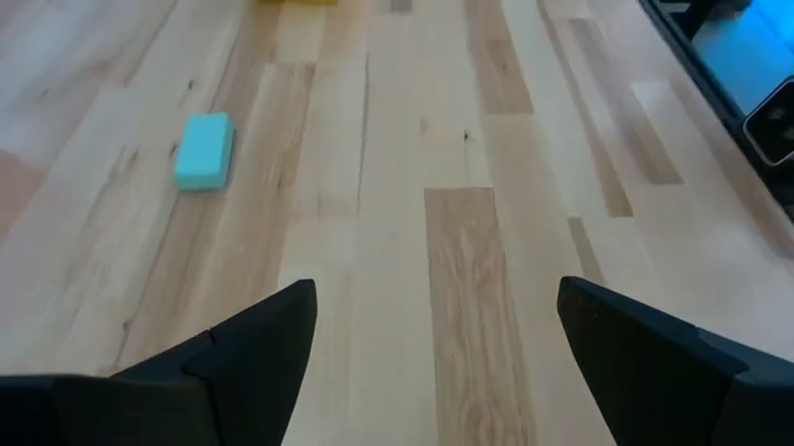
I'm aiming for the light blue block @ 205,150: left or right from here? Left
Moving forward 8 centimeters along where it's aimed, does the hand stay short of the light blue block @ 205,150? Yep
